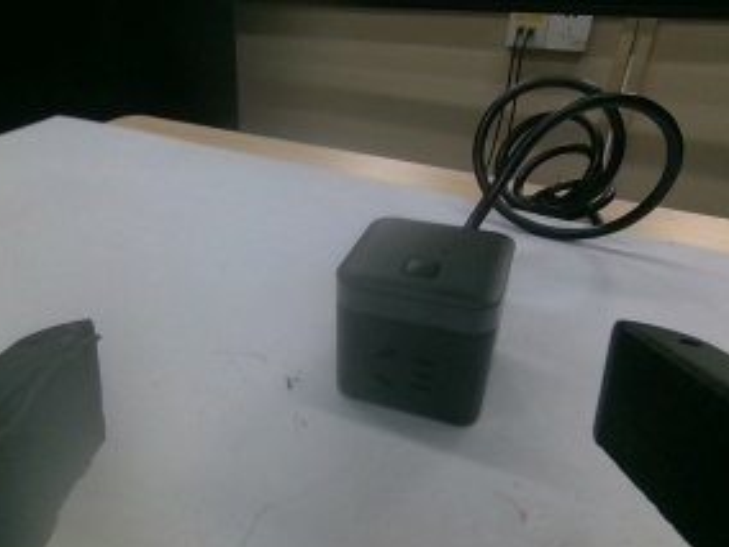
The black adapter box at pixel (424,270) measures 58 millimetres across.
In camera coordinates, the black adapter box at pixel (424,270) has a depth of 203 millimetres.
